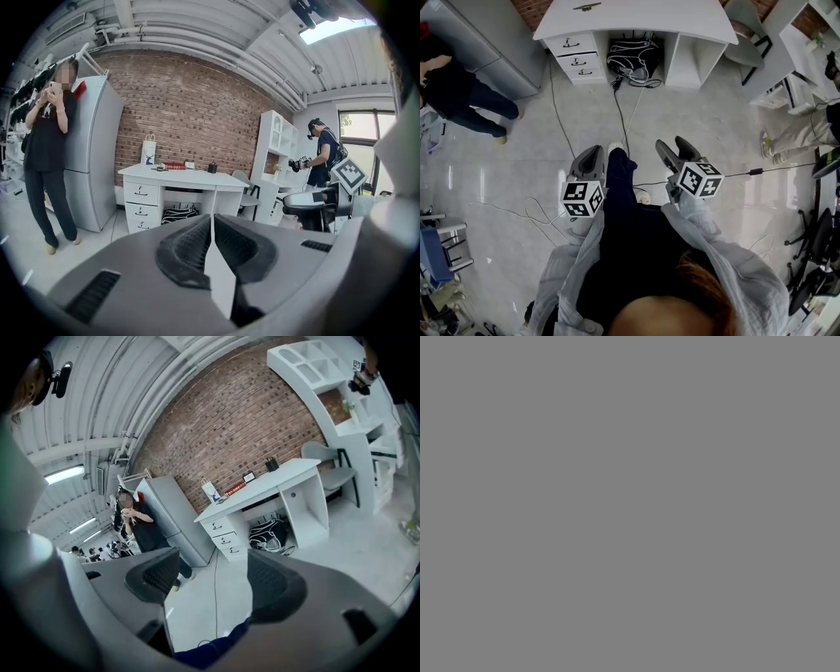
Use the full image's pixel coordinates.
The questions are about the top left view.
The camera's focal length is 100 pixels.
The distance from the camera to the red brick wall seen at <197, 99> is 1.24 m.
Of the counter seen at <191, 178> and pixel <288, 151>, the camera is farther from pixel <288, 151>.
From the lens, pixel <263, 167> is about 1.43 m away.
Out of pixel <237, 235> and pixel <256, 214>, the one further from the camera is pixel <256, 214>.
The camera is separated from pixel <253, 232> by 0.06 m.
